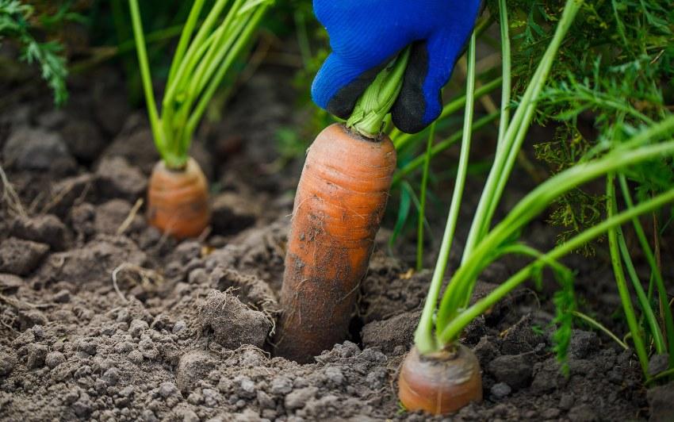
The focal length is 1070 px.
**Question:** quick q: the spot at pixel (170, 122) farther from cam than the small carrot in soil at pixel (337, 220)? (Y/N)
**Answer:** Y

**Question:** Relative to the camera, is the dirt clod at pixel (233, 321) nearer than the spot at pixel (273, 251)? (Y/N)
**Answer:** Y

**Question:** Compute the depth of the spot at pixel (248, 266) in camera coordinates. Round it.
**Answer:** 56 centimetres

